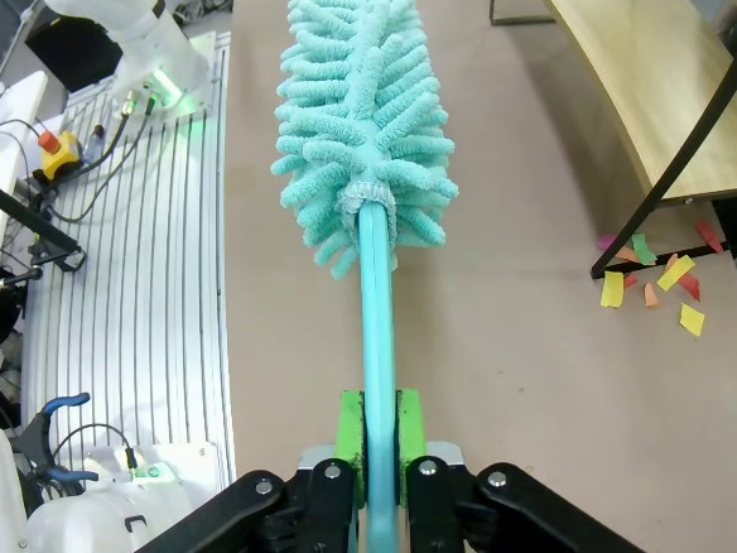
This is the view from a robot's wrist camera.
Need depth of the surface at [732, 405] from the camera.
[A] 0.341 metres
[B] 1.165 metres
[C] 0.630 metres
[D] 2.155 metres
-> [A]
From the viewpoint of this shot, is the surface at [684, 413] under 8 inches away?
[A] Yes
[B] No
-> [B]
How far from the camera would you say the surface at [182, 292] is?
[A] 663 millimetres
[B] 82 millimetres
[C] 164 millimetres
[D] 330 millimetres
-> [A]
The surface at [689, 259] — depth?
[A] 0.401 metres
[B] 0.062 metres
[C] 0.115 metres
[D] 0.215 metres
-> [A]
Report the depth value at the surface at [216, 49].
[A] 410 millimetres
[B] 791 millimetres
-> [B]
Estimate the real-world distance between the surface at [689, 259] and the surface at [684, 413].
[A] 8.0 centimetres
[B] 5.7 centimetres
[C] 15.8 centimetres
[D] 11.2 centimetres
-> [C]
